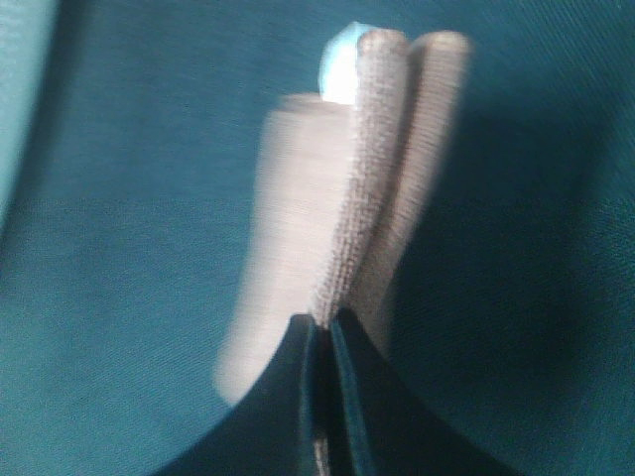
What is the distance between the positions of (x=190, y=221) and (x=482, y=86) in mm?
194

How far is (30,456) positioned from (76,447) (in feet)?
0.185

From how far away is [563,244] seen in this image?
0.219 meters

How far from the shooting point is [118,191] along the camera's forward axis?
0.360m

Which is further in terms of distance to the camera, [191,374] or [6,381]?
[6,381]

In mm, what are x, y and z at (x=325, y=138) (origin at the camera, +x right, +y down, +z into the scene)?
(5, -46, 278)

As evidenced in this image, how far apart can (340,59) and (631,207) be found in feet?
0.527

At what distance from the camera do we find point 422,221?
247 millimetres

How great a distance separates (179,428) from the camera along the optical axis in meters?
0.317

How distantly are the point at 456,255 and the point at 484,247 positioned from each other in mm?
13

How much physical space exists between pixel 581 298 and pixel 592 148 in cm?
6.5

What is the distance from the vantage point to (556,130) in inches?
8.77

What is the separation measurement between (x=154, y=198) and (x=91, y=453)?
0.184 metres

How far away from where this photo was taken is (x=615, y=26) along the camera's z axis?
8.40 inches

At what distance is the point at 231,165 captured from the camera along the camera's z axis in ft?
1.022

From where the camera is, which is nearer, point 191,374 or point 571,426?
point 571,426

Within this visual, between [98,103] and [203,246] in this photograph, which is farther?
[98,103]

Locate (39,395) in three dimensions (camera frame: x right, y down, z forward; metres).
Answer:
(-0.212, 0.133, 0.383)

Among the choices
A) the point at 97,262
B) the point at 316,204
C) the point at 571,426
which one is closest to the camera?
the point at 571,426

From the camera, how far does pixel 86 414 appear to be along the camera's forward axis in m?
0.358

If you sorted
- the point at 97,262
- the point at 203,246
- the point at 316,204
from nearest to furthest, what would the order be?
the point at 316,204
the point at 203,246
the point at 97,262

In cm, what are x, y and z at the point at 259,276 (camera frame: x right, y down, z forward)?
(-3.5, 3.3, 29.4)

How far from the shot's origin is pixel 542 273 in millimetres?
221
